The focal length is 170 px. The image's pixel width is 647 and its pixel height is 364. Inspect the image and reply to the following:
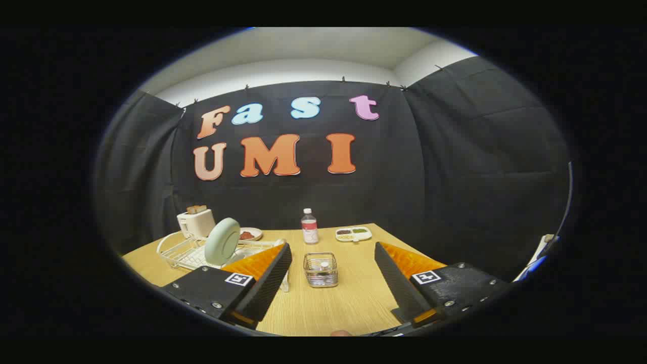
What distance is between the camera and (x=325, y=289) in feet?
1.13

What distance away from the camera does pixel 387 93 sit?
3.002 feet

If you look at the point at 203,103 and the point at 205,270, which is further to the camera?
the point at 203,103

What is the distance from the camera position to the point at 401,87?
92.5 centimetres

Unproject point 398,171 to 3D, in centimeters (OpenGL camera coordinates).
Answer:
(42.0, 11.5, -90.4)

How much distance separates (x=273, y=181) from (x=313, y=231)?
38.2 cm

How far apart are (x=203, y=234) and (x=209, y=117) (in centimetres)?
83.8

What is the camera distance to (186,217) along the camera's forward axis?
569mm

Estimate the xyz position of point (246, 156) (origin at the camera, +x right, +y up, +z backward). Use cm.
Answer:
(-43.9, 20.0, -82.1)

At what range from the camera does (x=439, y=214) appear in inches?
32.32

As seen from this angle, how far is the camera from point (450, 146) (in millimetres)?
728

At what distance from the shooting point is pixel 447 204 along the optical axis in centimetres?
77.2

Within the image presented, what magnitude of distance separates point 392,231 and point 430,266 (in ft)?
2.98

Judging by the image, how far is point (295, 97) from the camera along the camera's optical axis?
850 mm

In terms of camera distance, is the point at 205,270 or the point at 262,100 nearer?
the point at 205,270

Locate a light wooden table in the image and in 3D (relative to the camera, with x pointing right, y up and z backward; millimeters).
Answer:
(353,298), at (63, -295, -305)

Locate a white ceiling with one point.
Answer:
(314,48)

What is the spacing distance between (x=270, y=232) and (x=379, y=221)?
1.978ft
